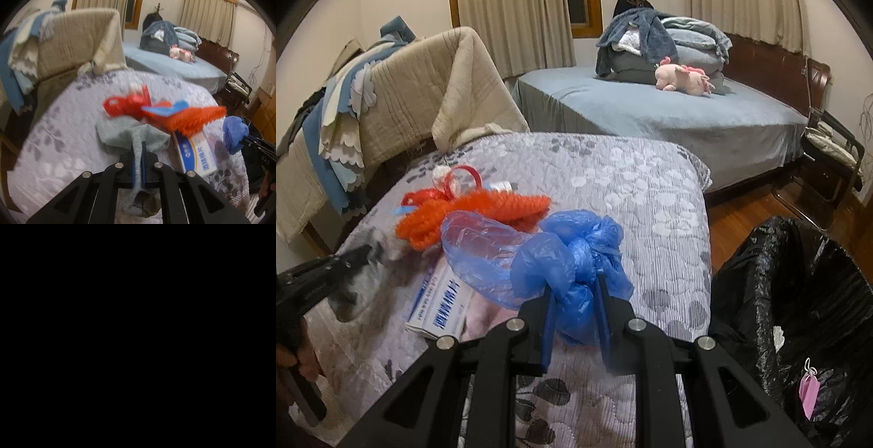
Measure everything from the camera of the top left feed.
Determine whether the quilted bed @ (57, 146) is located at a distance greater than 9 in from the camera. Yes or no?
No.
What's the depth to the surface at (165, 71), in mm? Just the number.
644
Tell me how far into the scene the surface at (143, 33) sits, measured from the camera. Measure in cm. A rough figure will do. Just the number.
109
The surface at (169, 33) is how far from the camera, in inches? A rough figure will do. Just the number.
40
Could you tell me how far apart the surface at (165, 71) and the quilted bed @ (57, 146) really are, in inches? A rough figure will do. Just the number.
28
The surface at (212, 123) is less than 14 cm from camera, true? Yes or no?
No.
